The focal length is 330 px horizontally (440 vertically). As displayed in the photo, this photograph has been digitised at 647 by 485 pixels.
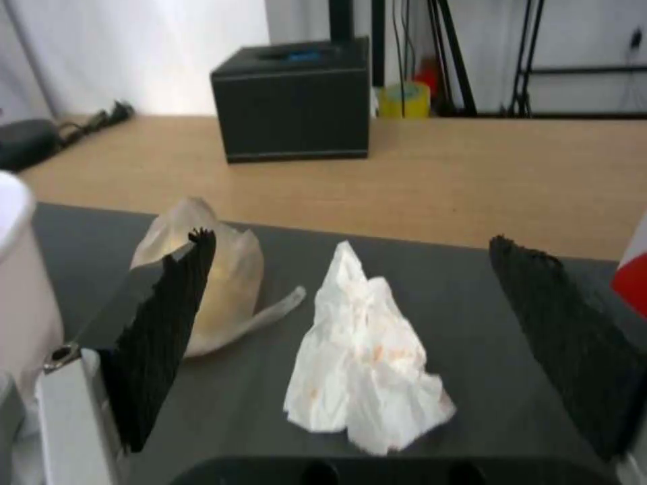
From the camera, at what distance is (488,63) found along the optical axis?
8.206 ft

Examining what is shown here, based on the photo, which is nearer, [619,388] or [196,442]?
[619,388]

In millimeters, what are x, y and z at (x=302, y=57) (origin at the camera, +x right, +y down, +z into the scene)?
(-28, -181, 426)

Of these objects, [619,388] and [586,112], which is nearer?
[619,388]

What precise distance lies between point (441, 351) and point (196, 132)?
19.79 inches

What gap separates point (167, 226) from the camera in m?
0.224

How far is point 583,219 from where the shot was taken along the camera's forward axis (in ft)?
1.018

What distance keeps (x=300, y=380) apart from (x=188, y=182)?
1.021 feet

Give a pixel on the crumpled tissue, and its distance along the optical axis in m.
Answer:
(366,364), 0.198 m

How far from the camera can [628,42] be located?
85.70 inches

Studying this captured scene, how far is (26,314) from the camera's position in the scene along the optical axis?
0.673ft

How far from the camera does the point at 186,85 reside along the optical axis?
0.616m

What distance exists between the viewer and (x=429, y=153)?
0.428 metres

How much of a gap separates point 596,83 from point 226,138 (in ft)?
9.037

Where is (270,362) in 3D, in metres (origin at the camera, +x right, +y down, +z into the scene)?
(-0.038, 0.063, 0.232)

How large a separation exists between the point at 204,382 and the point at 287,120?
28.1 cm

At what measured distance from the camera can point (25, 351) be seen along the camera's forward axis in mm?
206

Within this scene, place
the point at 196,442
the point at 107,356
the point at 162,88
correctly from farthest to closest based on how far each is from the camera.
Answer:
the point at 162,88, the point at 196,442, the point at 107,356
